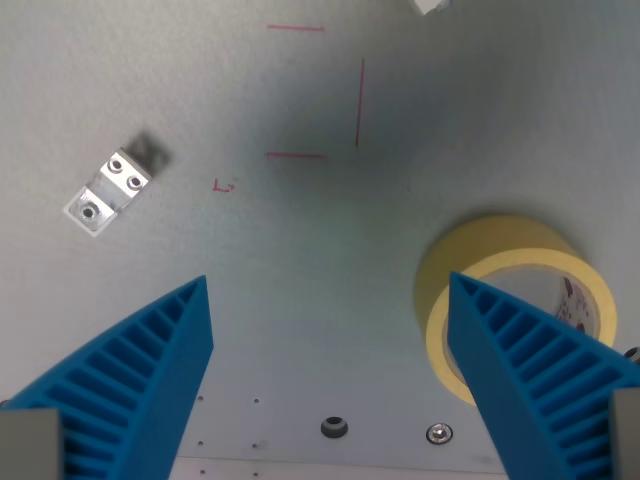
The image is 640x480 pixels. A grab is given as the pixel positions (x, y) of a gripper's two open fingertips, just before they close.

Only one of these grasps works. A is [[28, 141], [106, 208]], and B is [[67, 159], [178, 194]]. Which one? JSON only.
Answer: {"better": "B", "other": "finger_hits_object"}

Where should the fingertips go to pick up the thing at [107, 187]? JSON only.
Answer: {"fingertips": [[83, 156], [148, 213]]}

